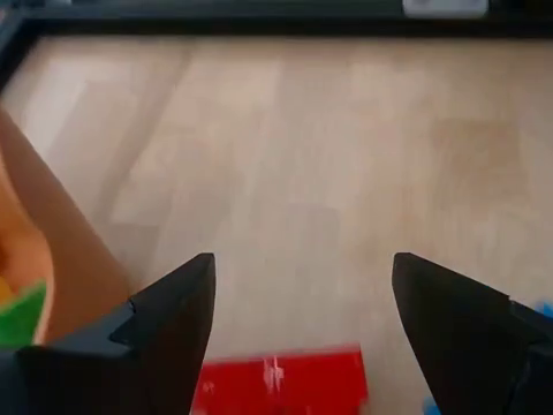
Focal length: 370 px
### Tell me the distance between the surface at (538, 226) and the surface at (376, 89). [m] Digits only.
0.115

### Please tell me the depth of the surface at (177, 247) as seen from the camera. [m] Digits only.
0.192

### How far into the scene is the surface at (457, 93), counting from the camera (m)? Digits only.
0.220

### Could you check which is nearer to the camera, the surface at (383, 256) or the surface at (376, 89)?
surface at (383, 256)

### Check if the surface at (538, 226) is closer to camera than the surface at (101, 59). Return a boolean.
true

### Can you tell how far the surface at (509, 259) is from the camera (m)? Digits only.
0.171

